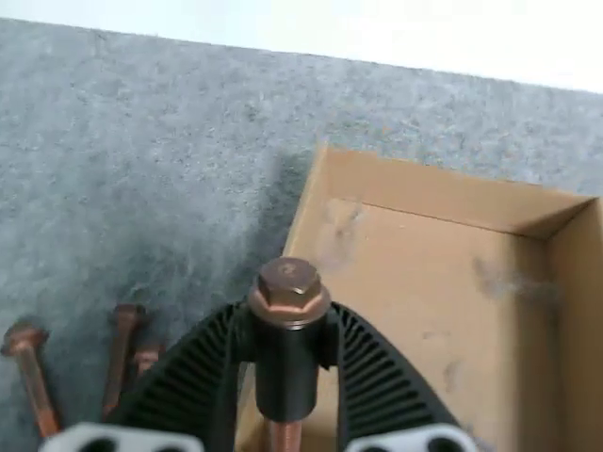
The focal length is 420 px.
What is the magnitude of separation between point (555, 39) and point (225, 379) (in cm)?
37.4

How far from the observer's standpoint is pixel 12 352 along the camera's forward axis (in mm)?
219

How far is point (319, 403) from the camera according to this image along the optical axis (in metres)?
0.221

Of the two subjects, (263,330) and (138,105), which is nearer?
(263,330)

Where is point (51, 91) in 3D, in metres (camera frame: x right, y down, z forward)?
(-0.217, -0.112, 0.353)

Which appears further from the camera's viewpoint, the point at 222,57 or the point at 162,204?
the point at 222,57

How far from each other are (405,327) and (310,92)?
21.0 centimetres

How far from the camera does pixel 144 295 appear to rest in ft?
0.831

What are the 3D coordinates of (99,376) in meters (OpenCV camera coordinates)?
(-0.114, 0.080, 0.227)

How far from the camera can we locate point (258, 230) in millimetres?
281

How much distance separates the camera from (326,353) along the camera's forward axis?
0.116 meters

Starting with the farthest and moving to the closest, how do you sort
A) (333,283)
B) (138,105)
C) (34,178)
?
(138,105)
(34,178)
(333,283)

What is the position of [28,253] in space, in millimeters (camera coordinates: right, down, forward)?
(-179, 17, 267)

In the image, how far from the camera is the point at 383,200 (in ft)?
0.926

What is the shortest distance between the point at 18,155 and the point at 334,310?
12.04 inches

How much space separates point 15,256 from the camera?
0.872ft

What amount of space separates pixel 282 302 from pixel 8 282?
229 millimetres

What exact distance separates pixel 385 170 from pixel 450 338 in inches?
4.10

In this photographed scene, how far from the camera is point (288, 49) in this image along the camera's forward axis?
1.258 ft

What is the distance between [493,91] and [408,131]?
0.093 meters

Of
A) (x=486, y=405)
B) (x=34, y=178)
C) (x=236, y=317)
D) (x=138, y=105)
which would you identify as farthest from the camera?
(x=138, y=105)

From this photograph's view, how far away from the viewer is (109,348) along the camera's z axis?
0.235m
